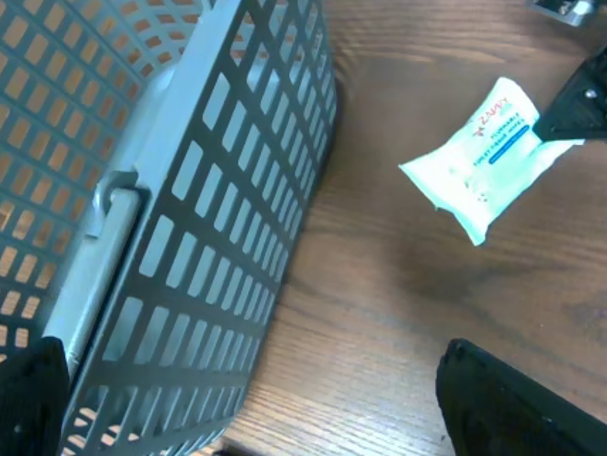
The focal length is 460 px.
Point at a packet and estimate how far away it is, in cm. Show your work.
Location: (474, 176)
Edges: (438, 207), (536, 110)
Size in the image = sqrt((536 - 438)^2 + (207 - 110)^2) = 138 px
Real size ≈ 10.8 cm
Distance from the camera = focal length * real size / size in the image = 460 * 10.8 / 138 = 36.0 cm
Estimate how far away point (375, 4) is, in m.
0.501
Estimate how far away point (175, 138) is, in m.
0.159
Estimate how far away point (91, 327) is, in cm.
13.9
